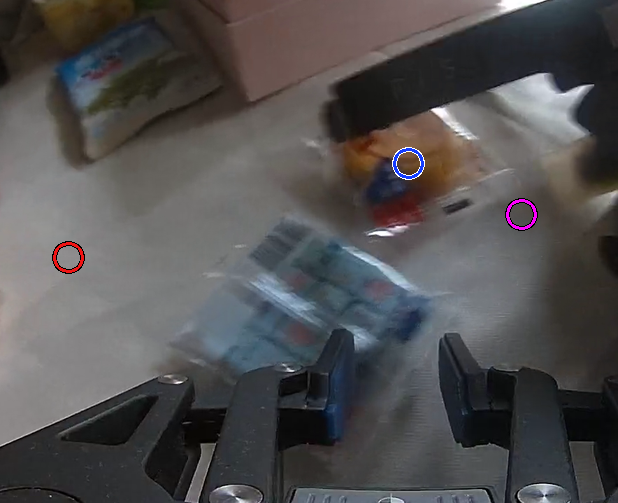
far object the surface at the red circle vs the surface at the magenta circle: surface at the red circle
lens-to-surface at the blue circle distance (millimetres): 217
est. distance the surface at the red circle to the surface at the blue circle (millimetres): 172
